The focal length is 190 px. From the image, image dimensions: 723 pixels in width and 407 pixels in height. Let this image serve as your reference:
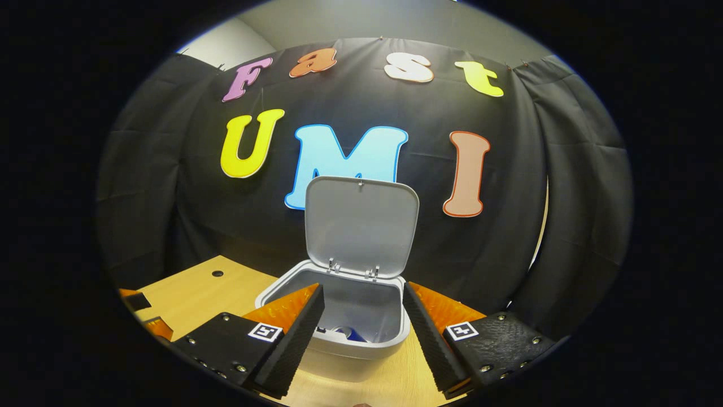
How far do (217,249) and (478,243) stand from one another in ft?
3.72

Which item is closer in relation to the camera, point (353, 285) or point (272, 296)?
point (272, 296)

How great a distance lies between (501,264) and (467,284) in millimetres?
155

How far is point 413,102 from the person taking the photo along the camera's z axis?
457 millimetres

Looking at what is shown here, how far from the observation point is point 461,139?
44.9 centimetres

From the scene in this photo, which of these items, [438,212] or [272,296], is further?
[438,212]

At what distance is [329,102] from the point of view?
1.600ft

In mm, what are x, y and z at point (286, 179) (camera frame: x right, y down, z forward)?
(-245, -104, 525)

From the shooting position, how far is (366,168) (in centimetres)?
47.6

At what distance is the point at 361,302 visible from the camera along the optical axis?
1.154 feet

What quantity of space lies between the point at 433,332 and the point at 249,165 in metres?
0.68

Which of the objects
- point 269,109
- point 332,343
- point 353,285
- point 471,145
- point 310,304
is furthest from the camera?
point 269,109

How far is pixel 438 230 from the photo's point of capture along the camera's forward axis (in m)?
0.51

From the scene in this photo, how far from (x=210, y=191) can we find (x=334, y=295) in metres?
0.72

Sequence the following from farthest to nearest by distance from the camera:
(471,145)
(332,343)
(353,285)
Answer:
(471,145), (353,285), (332,343)

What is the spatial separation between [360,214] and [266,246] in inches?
19.41

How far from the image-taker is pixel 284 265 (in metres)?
0.60

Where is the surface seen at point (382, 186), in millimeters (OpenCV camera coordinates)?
(29, -38, 267)

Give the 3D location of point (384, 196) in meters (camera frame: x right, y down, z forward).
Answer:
(0.032, -0.020, 0.272)

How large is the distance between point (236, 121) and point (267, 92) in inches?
7.29

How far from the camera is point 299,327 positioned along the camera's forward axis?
0.07m

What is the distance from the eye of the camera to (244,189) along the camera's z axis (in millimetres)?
553

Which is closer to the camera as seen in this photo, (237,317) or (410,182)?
(237,317)
